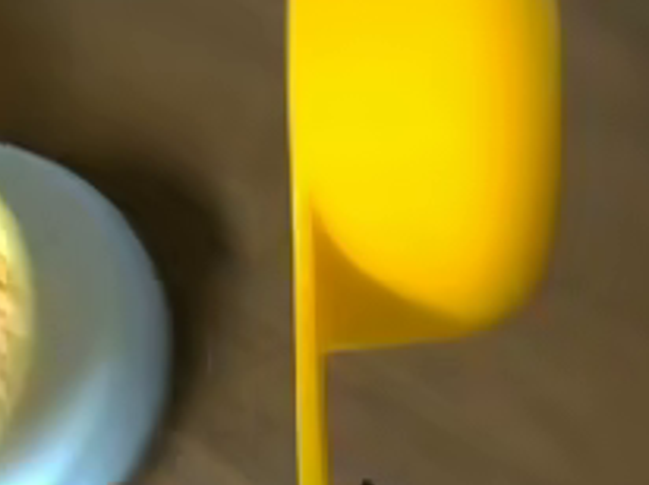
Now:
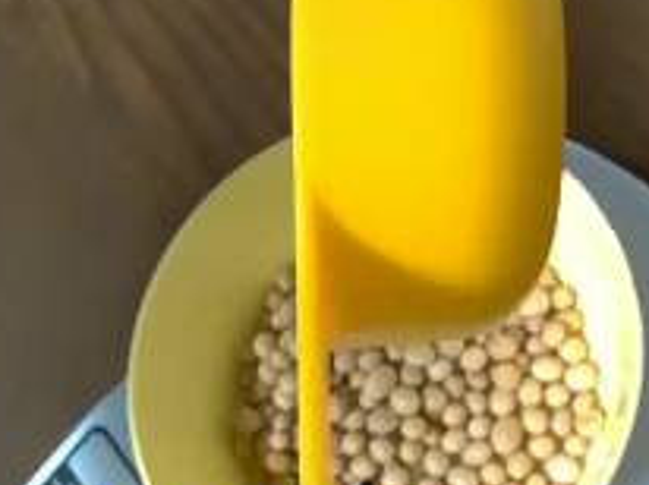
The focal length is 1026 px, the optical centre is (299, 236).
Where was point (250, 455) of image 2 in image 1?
out of view
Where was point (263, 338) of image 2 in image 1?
out of view
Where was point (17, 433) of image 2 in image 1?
out of view
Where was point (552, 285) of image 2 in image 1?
out of view
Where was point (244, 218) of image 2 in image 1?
out of view
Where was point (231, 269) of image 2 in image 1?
out of view
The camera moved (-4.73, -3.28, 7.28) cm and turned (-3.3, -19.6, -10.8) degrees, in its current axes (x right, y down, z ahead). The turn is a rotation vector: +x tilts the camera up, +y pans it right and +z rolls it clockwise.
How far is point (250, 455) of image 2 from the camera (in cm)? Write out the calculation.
Same point in image 1: out of view, so can't triangulate
Depth by eye ≈ 26.1 cm
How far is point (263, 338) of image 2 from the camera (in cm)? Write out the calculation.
Same point in image 1: out of view, so can't triangulate
Depth by eye ≈ 27.1 cm
